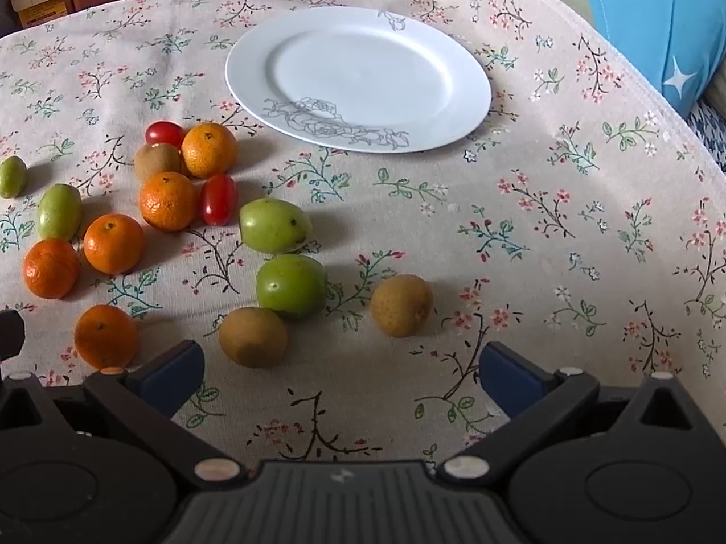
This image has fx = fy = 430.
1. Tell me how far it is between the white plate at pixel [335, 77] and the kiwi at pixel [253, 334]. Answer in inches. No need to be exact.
I'd say 9 in.
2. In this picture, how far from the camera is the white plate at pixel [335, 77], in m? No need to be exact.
Approximately 0.31 m.
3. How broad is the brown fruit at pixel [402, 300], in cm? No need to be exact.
3 cm, roughly.
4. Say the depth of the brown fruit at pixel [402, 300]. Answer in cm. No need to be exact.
I'd say 18 cm.
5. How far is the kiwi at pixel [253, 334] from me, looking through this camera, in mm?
170 mm, roughly.
